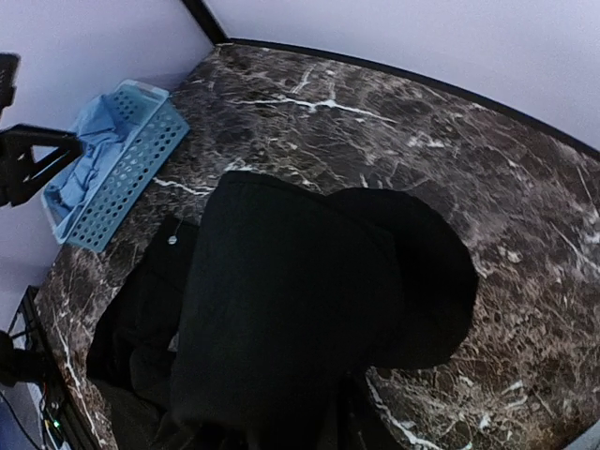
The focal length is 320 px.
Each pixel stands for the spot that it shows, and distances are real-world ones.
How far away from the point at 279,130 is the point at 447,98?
0.773 feet

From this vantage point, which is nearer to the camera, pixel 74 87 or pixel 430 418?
pixel 430 418

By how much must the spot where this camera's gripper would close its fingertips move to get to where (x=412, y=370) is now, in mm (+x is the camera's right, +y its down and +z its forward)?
(114, 85, 174)

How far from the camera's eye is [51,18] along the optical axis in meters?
0.373

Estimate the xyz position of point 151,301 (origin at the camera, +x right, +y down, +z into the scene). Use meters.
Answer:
(-0.187, 0.101, 0.393)

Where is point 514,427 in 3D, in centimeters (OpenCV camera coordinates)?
(20.8, 18.9, 20.8)

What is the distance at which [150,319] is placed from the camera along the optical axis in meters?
0.384

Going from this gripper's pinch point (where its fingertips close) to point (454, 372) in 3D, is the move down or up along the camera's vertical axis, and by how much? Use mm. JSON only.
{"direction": "down", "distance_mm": 86}

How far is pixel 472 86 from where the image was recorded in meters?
0.365

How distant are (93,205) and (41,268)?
1.059ft

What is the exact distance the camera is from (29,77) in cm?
39.9

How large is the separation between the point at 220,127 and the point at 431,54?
33.6 centimetres

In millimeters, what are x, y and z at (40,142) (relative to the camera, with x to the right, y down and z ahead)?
(-227, -75, 223)

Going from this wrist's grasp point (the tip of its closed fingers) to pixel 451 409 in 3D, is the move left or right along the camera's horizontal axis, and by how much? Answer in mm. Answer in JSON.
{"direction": "right", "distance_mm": 148}

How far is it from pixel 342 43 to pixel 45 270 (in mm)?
767

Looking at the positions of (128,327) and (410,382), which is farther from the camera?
(128,327)

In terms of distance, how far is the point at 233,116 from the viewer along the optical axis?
48.9 cm

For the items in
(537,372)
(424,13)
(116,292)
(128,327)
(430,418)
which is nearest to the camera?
(430,418)

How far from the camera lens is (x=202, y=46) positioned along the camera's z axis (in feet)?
2.122

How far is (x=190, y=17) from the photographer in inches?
22.98

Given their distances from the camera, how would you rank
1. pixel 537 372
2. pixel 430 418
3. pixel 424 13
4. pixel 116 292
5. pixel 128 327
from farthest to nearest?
pixel 116 292, pixel 128 327, pixel 424 13, pixel 537 372, pixel 430 418

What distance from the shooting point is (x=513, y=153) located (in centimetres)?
30.7

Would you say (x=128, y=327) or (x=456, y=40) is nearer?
(x=456, y=40)

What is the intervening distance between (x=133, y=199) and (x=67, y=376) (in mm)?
334

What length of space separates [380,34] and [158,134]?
36.9 cm

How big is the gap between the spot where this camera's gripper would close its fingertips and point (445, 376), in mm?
233

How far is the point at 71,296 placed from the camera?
0.478m
